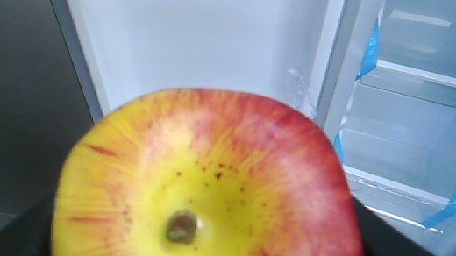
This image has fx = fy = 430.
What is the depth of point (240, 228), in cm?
8.2
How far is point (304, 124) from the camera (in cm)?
9.4
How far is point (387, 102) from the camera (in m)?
1.26
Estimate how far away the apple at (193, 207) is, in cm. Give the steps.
Real size ≈ 5.8 cm
Opposite edges: (55, 207), (352, 207)
Size in pixels = 352 − 55 = 297 px
Distance = focal length × real size / size in pixels = 430 × 5.8 / 297 = 8.4 cm
